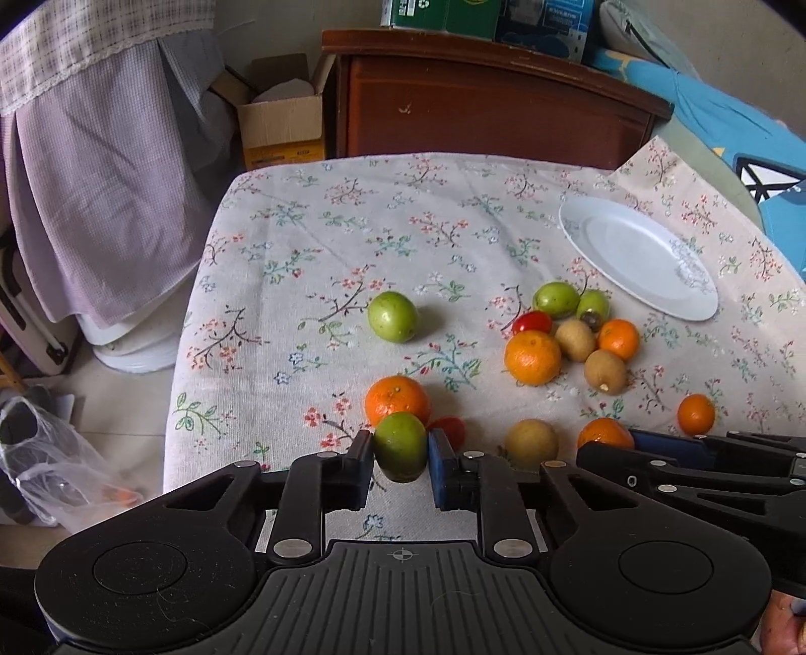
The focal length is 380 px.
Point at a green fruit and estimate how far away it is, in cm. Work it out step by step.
Position in the image: (393, 317)
Edge pixels: (374, 298), (412, 336)
Apparent size = sqrt((412 - 374)**2 + (336 - 298)**2) = 54 px
Physical size ~ 3.2 cm
Depth = focal length * physical size / apparent size = 380 * 3.2 / 54 = 22.5 cm
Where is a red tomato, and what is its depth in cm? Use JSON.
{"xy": [533, 319], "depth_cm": 23.8}
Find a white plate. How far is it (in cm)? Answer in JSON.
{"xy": [633, 251], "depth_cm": 34.5}
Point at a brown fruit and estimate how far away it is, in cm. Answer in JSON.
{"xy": [605, 372], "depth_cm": 21.1}
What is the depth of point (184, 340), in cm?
22.4
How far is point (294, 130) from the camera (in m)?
0.464
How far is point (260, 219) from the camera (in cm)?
31.4
